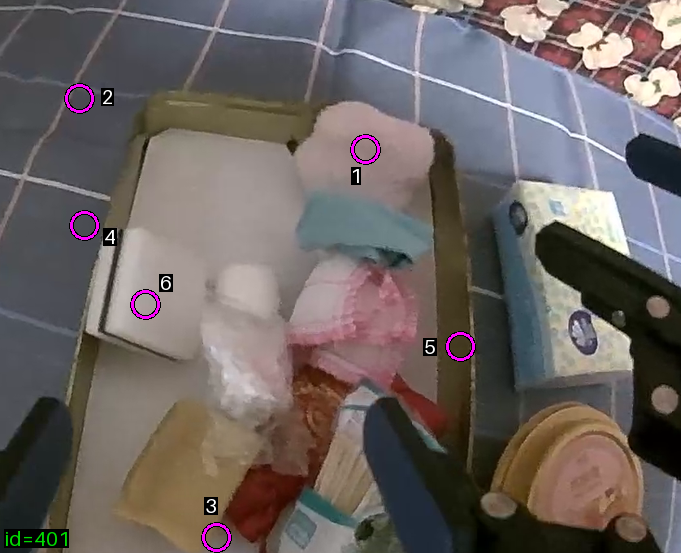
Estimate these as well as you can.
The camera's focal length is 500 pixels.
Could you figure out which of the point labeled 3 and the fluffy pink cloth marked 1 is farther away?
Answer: the fluffy pink cloth marked 1
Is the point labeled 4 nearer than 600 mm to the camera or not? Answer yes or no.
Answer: yes
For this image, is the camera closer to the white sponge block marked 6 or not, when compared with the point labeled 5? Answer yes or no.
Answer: yes
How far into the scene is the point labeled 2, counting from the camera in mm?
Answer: roughly 318 mm
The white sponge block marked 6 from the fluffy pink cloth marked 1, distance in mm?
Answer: roughly 152 mm
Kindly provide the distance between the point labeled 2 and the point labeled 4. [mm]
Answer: roughly 114 mm
